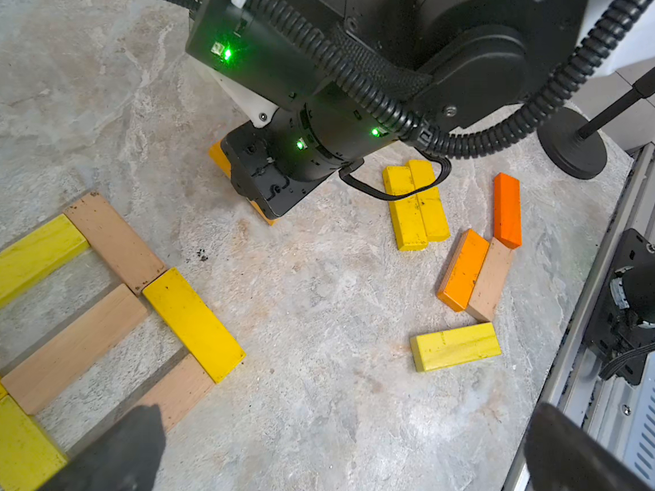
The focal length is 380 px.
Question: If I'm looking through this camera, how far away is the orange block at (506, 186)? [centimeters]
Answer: 48cm

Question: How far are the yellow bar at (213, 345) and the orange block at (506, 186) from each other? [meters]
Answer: 0.37m

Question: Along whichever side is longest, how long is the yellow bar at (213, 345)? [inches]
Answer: 3in

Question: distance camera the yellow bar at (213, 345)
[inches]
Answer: 12in

